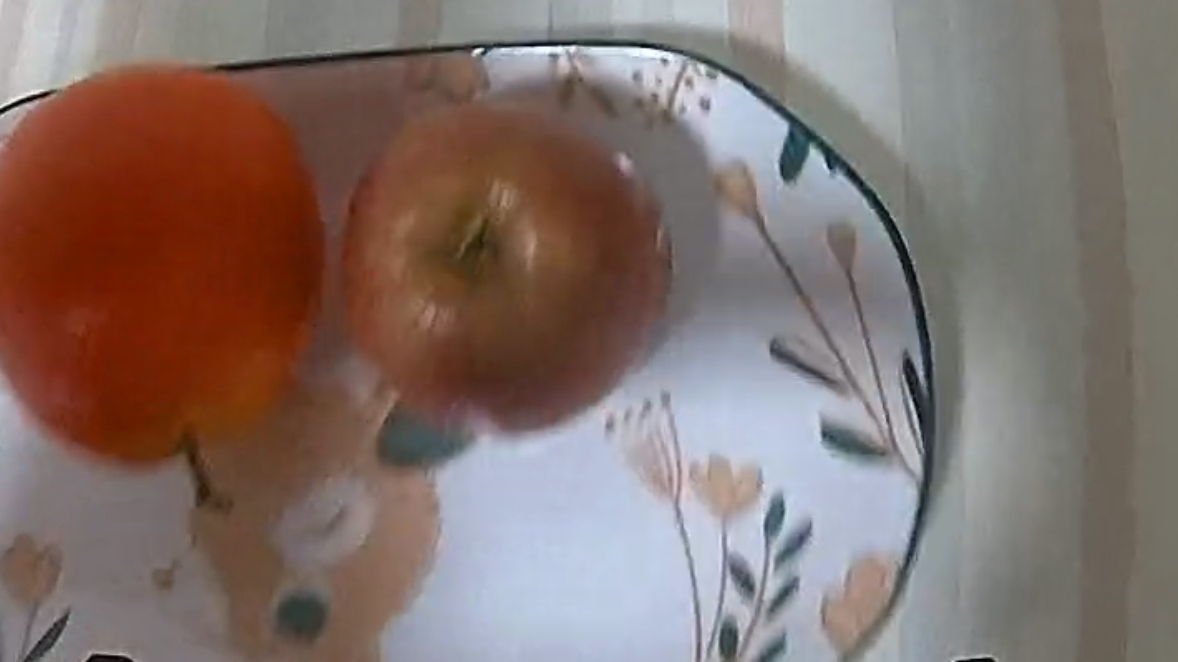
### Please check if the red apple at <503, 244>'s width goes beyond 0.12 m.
No

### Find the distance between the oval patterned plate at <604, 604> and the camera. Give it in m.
0.215 m from the camera.

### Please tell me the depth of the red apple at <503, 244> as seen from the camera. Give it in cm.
That's 16.8 cm.

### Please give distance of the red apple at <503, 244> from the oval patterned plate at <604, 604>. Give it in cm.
My estimate is 8.6 cm.

